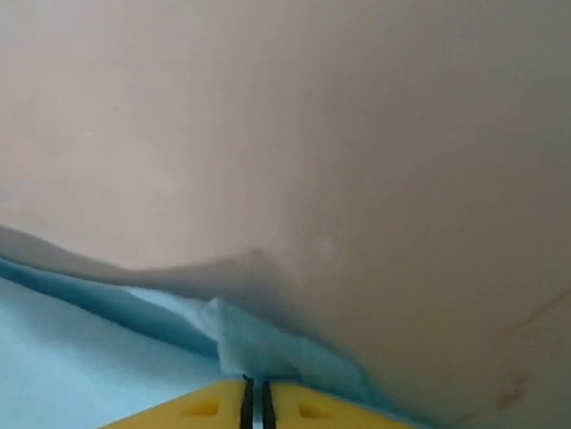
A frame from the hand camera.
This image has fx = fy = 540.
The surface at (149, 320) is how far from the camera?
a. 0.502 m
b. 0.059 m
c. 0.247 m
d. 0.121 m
d. 0.121 m
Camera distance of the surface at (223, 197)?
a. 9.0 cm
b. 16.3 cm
a. 9.0 cm
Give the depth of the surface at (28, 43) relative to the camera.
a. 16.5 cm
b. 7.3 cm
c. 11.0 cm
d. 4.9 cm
c. 11.0 cm
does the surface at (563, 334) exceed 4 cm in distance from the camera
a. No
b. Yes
b. Yes
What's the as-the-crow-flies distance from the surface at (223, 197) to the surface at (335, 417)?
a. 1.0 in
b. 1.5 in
b. 1.5 in
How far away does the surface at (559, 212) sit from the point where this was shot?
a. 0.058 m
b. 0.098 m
a. 0.058 m
